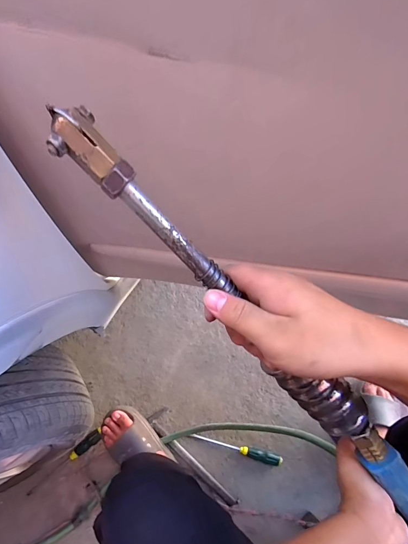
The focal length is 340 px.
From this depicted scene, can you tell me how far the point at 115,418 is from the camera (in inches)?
29.29

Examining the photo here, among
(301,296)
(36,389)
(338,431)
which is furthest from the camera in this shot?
(36,389)

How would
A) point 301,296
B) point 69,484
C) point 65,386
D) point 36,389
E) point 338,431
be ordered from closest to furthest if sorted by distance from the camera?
point 301,296
point 338,431
point 36,389
point 65,386
point 69,484

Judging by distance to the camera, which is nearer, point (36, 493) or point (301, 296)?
point (301, 296)

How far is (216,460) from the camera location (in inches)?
31.37

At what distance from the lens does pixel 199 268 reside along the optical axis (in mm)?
259

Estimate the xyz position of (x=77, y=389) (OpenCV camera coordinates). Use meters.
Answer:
(-0.230, 0.217, 0.567)

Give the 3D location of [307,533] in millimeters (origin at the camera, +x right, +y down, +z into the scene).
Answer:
(105, 264, 301)

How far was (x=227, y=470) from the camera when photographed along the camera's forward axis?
0.789 m

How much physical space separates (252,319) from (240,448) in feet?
2.321

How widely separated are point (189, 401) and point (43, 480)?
44.3 centimetres

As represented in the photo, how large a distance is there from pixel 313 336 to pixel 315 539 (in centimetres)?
23.5

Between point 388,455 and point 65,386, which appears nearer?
point 388,455

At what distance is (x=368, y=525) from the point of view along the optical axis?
303 millimetres

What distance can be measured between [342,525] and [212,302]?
10.51 inches

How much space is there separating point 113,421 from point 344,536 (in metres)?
0.577

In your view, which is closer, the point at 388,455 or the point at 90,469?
the point at 388,455

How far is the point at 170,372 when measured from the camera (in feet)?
2.930

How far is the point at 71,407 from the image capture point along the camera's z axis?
0.515 m

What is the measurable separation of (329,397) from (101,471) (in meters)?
0.739

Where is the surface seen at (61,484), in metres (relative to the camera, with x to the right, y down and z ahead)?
(-0.364, 0.548, 0.749)

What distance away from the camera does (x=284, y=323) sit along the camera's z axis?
9.02 inches

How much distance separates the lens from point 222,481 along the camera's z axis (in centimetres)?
77.3
